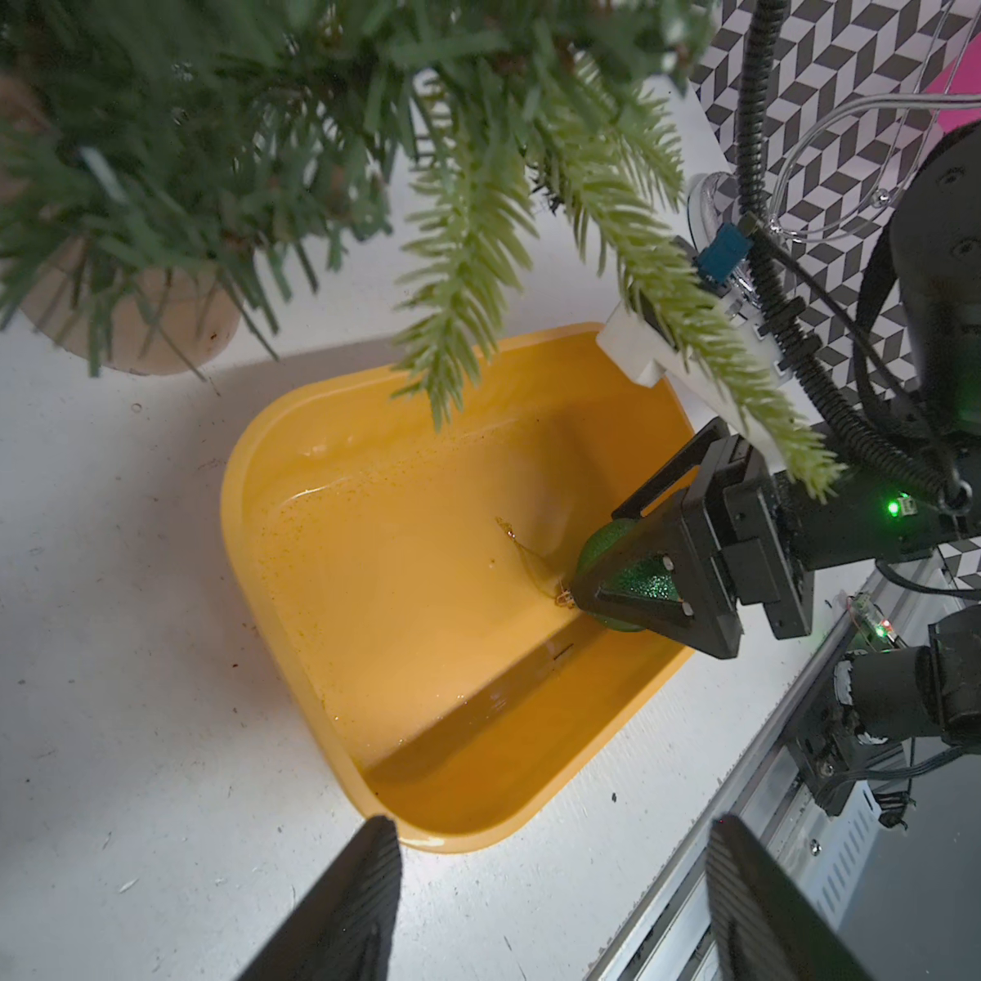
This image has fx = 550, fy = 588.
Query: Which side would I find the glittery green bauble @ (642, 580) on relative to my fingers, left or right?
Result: right
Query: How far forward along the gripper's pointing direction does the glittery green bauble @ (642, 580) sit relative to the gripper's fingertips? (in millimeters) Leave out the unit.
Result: 148
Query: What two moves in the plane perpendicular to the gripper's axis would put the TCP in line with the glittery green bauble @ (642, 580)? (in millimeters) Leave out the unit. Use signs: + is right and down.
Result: (59, 51)
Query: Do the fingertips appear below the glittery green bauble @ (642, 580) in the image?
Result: yes
